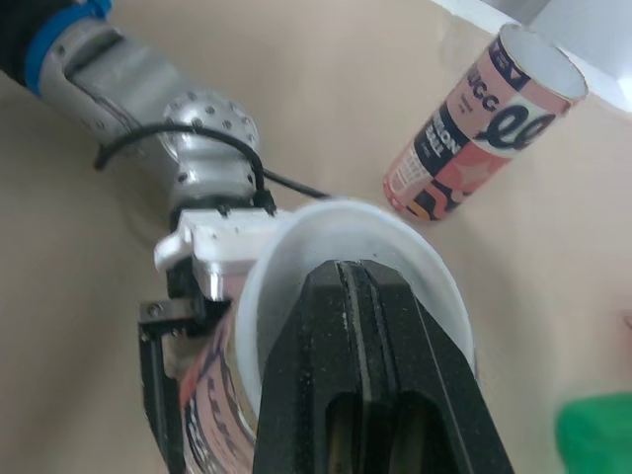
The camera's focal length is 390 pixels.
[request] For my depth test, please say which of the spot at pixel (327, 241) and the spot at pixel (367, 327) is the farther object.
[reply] spot at pixel (327, 241)
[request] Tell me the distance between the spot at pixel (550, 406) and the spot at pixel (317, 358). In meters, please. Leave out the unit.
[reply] 0.313
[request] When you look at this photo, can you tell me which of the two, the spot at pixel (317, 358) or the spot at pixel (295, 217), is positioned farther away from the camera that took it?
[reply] spot at pixel (295, 217)
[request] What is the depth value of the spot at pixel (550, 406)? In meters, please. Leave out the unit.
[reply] 0.294
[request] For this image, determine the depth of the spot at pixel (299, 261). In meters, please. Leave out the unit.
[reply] 0.097
